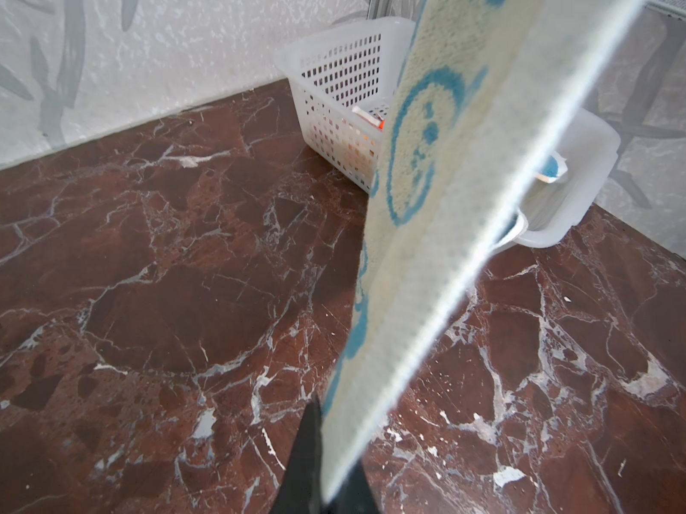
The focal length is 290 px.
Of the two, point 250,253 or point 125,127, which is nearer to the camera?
point 250,253

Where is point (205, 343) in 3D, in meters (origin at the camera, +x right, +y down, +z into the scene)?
(-0.124, 0.072, 0.253)

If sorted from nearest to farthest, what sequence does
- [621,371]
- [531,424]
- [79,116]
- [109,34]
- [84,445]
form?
[84,445], [531,424], [621,371], [109,34], [79,116]

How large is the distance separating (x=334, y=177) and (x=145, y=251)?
0.787 ft

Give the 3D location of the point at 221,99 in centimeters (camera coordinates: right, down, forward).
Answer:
(-19.4, -23.4, 44.7)

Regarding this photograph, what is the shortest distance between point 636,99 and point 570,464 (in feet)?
1.55

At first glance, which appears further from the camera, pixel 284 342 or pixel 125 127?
pixel 125 127

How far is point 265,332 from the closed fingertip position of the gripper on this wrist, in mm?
186

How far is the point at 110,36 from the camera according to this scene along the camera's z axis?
13.51 inches

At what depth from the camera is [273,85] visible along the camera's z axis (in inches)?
19.39

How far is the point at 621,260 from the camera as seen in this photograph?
0.40 m

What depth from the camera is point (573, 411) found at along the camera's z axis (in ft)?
0.92

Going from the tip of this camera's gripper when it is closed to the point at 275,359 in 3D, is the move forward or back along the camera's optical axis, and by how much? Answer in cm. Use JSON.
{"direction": "forward", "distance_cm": 16.2}

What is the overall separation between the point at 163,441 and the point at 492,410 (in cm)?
27.3

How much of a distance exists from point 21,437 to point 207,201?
0.24m

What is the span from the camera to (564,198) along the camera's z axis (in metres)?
0.29

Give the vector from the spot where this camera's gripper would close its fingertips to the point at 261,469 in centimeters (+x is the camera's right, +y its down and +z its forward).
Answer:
(-5.5, 9.8, 11.9)

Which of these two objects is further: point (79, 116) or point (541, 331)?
point (79, 116)

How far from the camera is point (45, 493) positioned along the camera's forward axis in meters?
0.18

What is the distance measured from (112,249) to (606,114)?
69.0cm

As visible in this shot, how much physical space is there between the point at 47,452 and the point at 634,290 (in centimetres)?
60.1

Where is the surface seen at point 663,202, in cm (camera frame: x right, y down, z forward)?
(48.4, -7.8, 46.8)

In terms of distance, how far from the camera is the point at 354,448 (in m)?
0.07

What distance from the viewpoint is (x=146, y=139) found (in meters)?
0.37

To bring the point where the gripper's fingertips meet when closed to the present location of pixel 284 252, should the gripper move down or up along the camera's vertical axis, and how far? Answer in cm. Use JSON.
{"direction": "up", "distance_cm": 5.6}

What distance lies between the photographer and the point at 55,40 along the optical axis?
311 mm

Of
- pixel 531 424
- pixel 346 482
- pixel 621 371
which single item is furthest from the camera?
pixel 621 371
